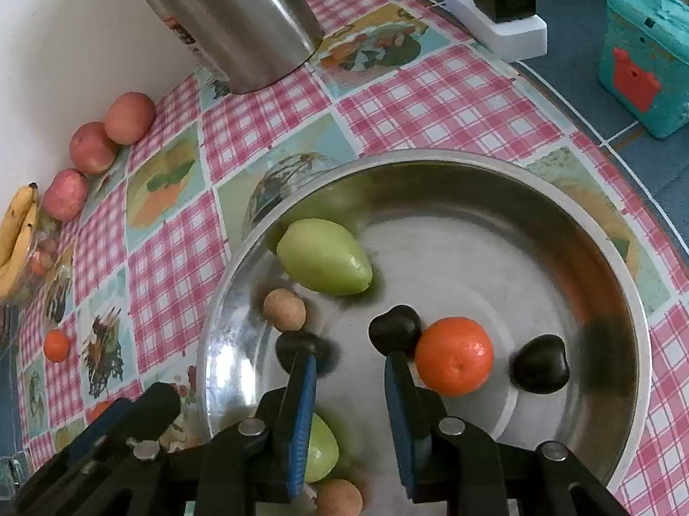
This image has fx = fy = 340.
Suppose a caption reads 'the white power strip appears on the right side of the green fruit at (319, 252)'. Is the caption correct? -> Yes.
Pulling a string tight with the white power strip as the anchor and the green fruit at (319, 252) as the far end, which way does it stretch in the image, right or left? -> Left.
In a camera coordinate system whose z axis points into the scene, would the brown round fruit at (129, 118) sit at a higher z than the green fruit at (319, 252)? -> Yes.
A helper must lay a rope straight from the camera to one object. Which requires the shortest rope, the green fruit at (319, 252) or the brown round fruit at (129, 118)? -> The green fruit.
If the image were flipped top to bottom before planning, on which side, right or left, would the metal plate at (461, 234) appear? -> Right.
If the image is read out row by row starting from the top, is the green fruit at (319, 252) reached after the white power strip? -> Yes.
